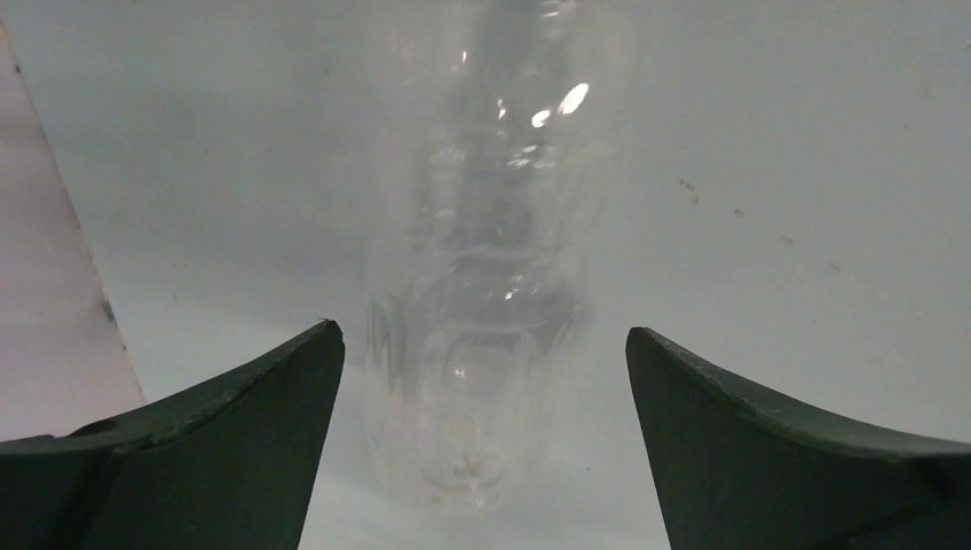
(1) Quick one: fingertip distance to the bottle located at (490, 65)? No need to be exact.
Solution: Approximately 8 cm
